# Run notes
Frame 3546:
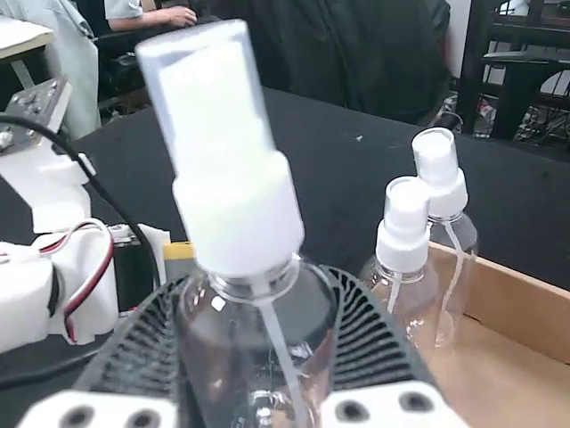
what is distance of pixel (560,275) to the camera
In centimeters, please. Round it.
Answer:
29cm
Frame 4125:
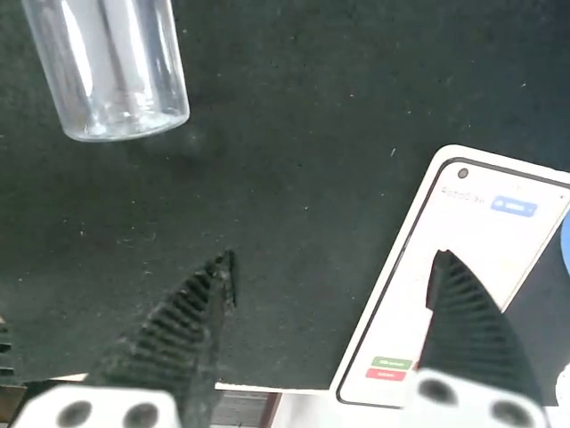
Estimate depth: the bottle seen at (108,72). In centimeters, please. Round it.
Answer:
12cm
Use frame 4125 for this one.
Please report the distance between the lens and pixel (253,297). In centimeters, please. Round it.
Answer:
21cm
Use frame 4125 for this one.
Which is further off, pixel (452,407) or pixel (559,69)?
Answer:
pixel (559,69)
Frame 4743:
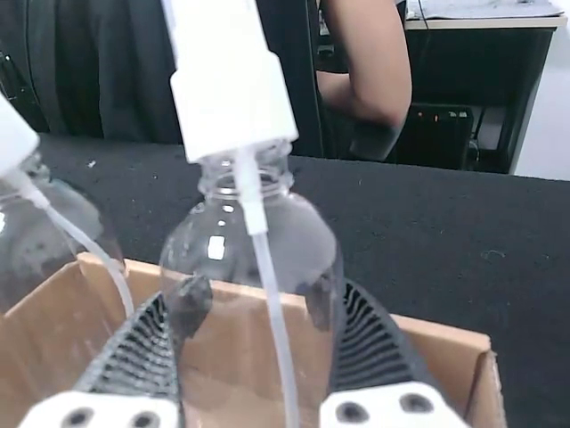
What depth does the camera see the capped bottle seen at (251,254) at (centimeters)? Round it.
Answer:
9cm
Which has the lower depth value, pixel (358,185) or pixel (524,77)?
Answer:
pixel (358,185)
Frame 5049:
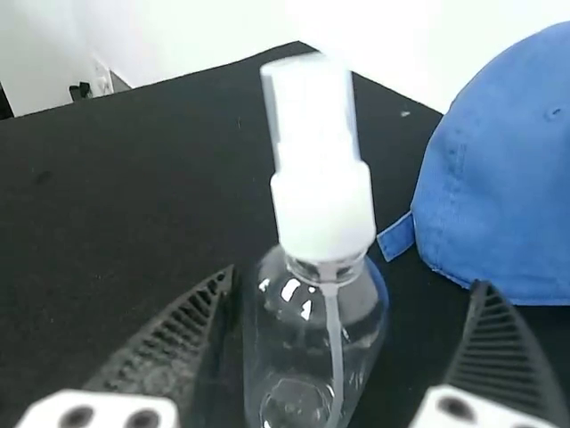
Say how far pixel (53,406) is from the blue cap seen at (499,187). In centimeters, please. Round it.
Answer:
18cm
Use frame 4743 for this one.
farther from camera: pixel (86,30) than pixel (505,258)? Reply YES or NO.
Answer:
YES
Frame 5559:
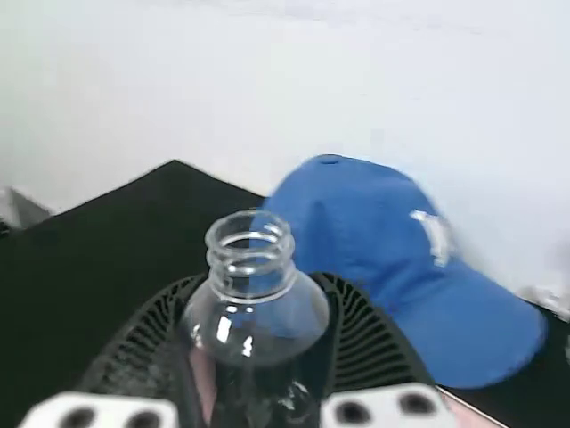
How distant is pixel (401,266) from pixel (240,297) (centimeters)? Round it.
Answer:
24cm
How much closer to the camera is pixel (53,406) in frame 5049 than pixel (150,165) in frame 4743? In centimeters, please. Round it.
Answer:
24cm
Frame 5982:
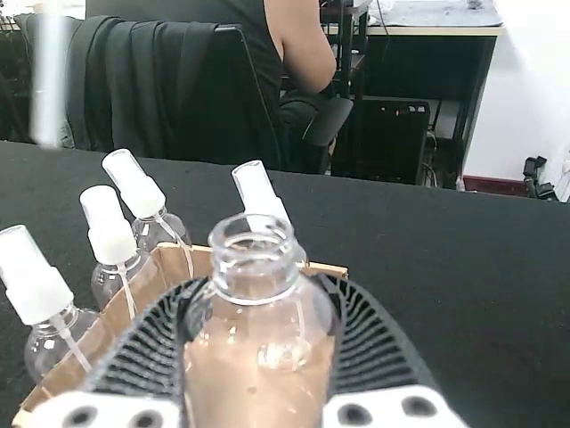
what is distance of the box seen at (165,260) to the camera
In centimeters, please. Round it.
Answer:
27cm
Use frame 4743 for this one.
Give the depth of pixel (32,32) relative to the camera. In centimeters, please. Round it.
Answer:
36cm
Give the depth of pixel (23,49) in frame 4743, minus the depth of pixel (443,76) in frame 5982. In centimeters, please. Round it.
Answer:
-111cm
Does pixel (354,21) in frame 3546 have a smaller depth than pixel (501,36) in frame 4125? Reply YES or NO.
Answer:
NO
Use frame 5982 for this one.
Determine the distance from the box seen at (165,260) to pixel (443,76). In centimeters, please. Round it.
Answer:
149cm
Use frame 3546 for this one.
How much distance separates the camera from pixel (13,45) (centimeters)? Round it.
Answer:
112cm
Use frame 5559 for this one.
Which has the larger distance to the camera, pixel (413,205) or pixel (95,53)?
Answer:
pixel (95,53)
